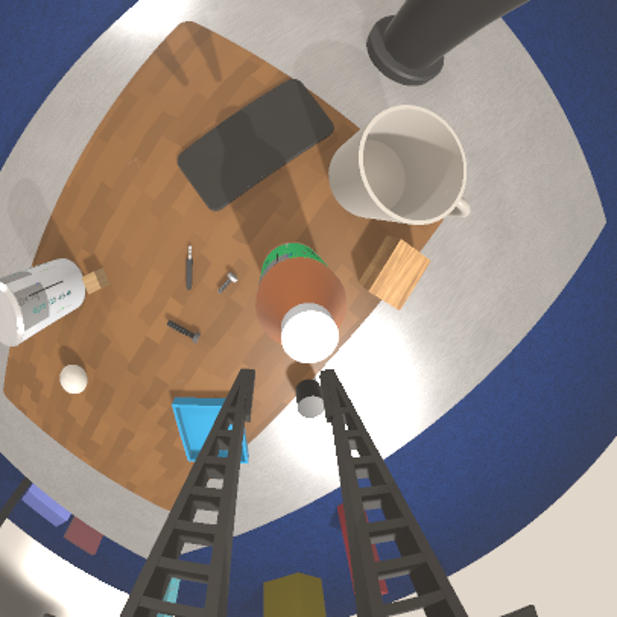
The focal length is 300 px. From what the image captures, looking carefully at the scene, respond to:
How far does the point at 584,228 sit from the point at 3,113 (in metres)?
2.090

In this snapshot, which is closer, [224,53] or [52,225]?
[224,53]

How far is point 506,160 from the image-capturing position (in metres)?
0.299

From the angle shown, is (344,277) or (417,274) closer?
(417,274)

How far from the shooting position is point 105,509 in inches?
17.15

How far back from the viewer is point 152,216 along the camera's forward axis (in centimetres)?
27.9

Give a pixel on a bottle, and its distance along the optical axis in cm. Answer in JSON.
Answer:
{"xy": [298, 287], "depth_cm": 17.8}

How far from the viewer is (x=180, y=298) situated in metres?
0.311

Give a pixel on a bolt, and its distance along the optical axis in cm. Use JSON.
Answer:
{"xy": [230, 278], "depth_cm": 29.9}

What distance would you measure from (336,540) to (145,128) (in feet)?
8.049

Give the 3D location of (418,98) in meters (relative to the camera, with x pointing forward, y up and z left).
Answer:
(0.267, 0.232, -0.129)

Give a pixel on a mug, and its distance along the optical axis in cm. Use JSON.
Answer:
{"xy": [401, 169], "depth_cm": 28.8}

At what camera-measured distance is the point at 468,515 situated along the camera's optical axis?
76.05 inches

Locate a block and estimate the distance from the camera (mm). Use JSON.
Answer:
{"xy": [394, 271], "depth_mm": 288}

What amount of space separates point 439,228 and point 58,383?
55.8 centimetres

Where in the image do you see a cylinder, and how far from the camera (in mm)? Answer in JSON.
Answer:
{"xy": [309, 398], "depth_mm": 328}

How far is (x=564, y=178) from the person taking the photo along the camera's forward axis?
0.315m

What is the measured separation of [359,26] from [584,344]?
2295mm

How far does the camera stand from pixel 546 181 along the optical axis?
314 mm

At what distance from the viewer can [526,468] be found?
6.019 feet

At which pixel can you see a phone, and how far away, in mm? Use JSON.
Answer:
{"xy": [254, 143], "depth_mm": 261}

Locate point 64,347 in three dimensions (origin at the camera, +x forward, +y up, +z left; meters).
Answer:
(0.314, -0.060, 0.326)
